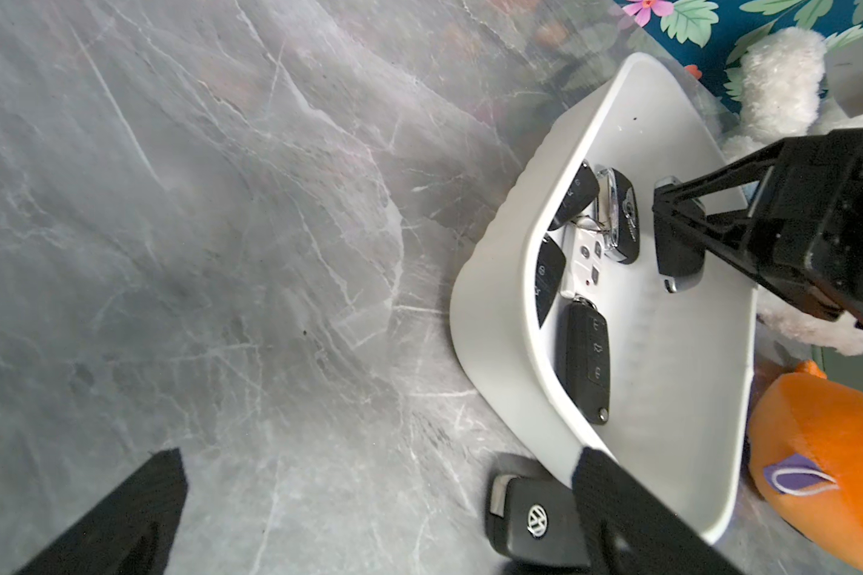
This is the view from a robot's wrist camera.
sideways offset the black car key near (582, 362) vs gripper
A) left: 0.111 m
B) right: 0.111 m
B) right: 0.111 m
Is the white storage box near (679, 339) within a radius of 0.2 m around the gripper fingertips?
A) Yes
B) No
B) No
how far forward must the claw go to be level with the black car key near (582, 362)
A) 0.212 m
B) 0.114 m
C) 0.062 m
B) 0.114 m
